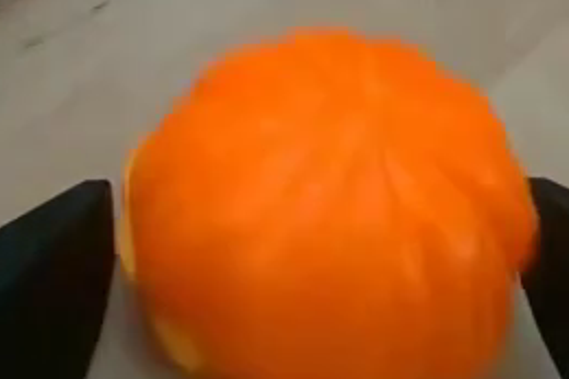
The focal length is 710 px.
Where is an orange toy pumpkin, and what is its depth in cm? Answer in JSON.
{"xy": [329, 226], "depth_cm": 7.5}
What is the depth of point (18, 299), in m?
0.078
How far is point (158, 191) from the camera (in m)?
0.086
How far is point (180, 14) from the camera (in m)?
0.144
